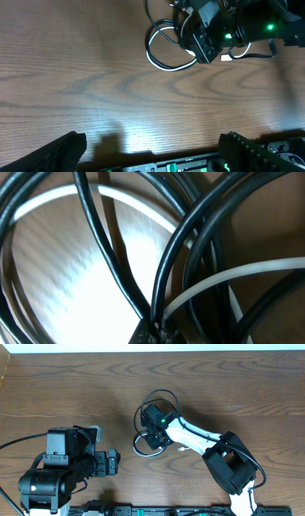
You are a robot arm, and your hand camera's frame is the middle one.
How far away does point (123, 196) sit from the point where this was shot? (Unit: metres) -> Approx. 0.086 meters.
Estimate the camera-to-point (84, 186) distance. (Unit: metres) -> Approx. 0.083 meters.
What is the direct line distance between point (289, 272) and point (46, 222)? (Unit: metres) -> Approx. 0.103 meters.
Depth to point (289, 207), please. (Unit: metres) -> Approx. 0.077 meters.
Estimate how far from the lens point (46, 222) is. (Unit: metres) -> Approx. 0.097 meters.
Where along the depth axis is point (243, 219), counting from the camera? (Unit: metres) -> Approx. 0.081 meters.
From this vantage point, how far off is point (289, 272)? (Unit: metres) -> Approx. 0.084 meters.
